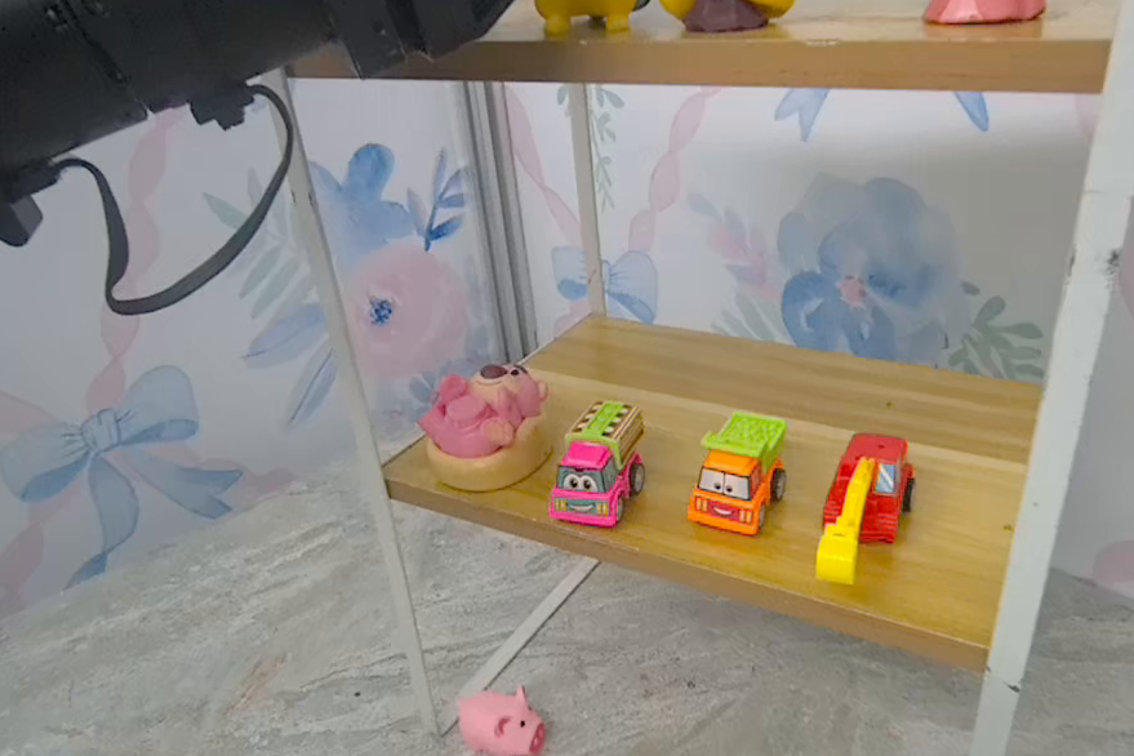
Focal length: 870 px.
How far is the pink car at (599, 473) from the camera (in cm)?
35.2
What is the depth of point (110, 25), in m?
0.207
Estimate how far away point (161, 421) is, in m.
0.701
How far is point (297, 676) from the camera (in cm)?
54.0
